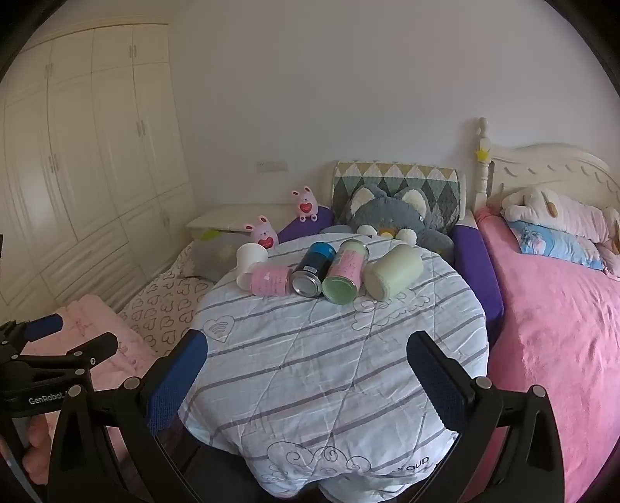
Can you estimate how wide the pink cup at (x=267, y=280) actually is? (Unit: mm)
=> 71 mm
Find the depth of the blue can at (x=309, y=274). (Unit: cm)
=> 42.8 cm
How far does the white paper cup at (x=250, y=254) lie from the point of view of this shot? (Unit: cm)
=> 49.6 cm
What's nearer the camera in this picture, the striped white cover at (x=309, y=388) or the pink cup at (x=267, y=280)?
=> the striped white cover
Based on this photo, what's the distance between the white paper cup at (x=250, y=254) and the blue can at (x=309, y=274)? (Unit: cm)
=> 14.5 cm
